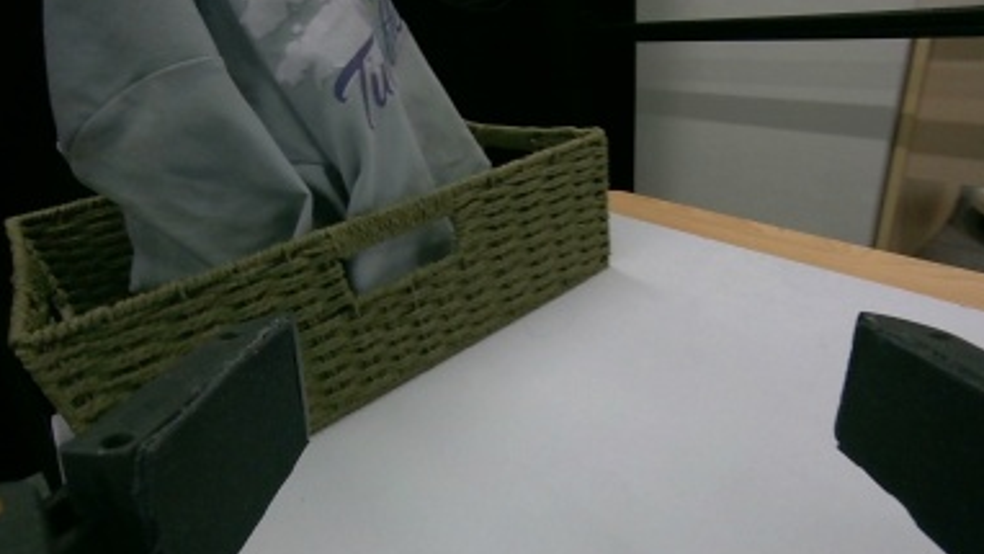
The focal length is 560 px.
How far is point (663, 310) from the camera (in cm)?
41.4
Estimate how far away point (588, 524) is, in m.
0.26
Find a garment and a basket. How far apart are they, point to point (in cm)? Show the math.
Garment: at (256, 117), depth ≈ 29.9 cm
Basket: at (96, 338), depth ≈ 26.2 cm
Gap across the image ≈ 13.0 cm
Depth gap = 29.9 − 26.2 = 3.7 cm
Straight-line distance = √(gap across the image² + depth gap²) = √(13.0² + 3.7²) = 13.5 cm
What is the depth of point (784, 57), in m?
1.40
